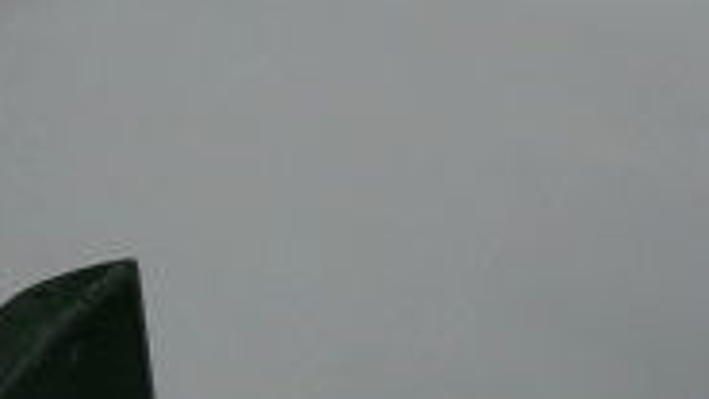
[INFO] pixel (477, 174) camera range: 10.8in.
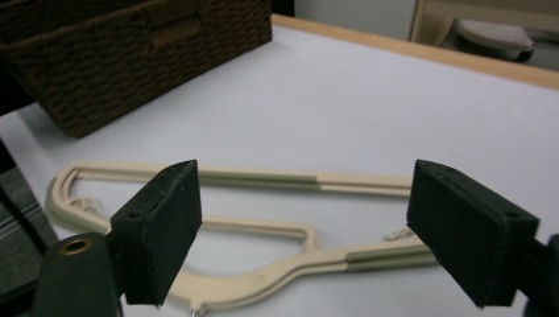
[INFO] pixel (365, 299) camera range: 7.9in.
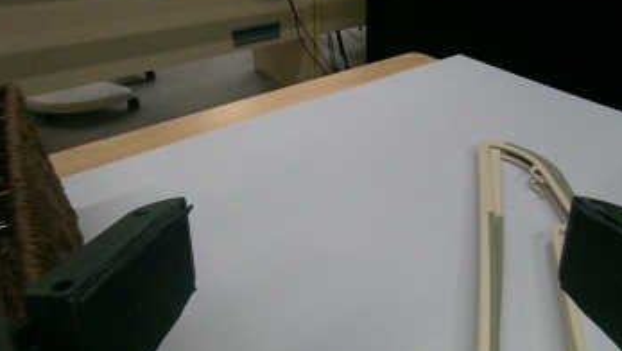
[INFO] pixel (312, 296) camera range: 10.9in.
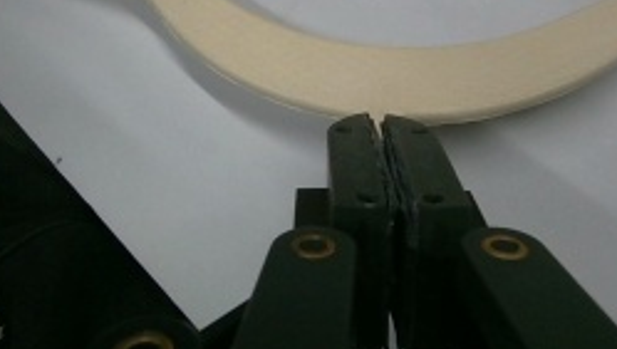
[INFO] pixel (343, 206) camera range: 2.9in.
